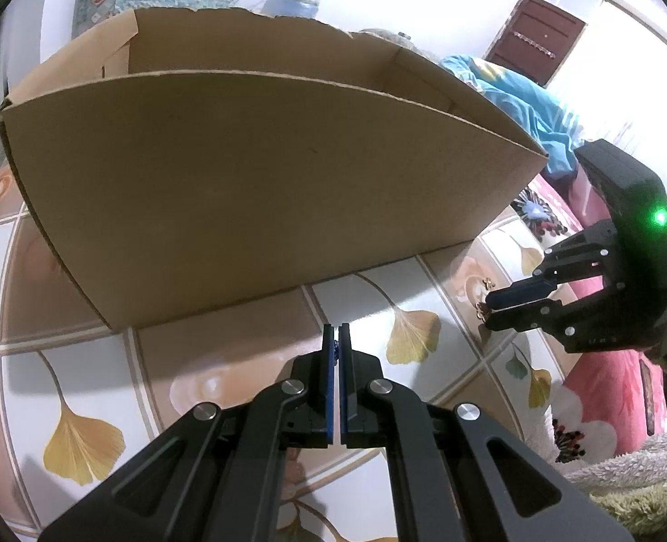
Prompt: Can you tell how far pixel (x=313, y=43) is from the camera?
Response: 21.1 cm

Prompt: Not the pixel distance, the real one: how far is pixel (x=445, y=235) from pixel (x=480, y=312)?
Response: 6.9 cm

Prompt: Give me the depth of pixel (x=352, y=44).
Response: 22.7 cm

Prompt: Please tell me the depth of pixel (x=226, y=216) as seen from the camera.
Response: 8.1 cm

